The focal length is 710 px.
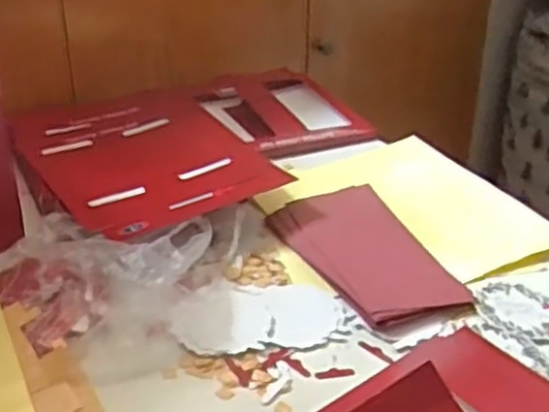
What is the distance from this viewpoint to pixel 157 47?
973 mm

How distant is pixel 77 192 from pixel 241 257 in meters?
0.171

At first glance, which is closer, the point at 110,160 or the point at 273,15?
the point at 110,160

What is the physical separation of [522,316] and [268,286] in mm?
197

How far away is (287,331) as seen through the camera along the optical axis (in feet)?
1.894

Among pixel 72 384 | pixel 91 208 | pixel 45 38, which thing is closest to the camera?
pixel 72 384

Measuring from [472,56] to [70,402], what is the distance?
108.8 cm

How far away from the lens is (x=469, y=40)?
1367mm

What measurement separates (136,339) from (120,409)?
0.060 m

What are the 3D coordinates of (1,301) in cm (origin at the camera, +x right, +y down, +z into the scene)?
(-22.5, 8.0, 56.8)

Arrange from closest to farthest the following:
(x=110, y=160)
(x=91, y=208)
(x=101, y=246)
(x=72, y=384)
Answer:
1. (x=72, y=384)
2. (x=101, y=246)
3. (x=91, y=208)
4. (x=110, y=160)

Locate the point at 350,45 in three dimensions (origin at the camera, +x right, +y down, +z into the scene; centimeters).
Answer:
(13.6, -29.9, 135.5)

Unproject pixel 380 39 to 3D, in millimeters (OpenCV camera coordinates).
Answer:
(188, -306, 1345)

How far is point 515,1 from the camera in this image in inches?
55.09

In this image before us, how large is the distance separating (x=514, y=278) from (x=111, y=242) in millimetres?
339

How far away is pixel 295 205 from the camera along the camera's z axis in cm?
70.1

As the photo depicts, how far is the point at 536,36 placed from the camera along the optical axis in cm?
140.5

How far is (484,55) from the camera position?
1434 millimetres

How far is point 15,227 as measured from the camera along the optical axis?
2.098 ft

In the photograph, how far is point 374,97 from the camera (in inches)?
53.90

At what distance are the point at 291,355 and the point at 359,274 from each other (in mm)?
109

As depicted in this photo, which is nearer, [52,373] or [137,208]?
[52,373]

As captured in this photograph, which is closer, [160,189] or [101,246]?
[101,246]
